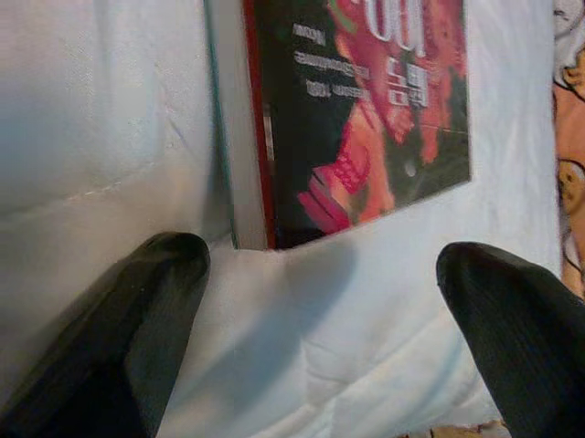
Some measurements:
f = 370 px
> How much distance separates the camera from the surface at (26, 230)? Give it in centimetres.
It's roughly 7.1cm from the lens.
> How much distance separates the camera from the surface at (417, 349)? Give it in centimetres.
Looks like 18.7cm.
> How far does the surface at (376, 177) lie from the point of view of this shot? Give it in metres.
Close to 0.125m.
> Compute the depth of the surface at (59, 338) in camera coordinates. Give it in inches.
2.5in from the camera.
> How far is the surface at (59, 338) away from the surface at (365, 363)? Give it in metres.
About 0.124m, straight-line.
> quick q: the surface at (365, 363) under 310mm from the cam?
Yes
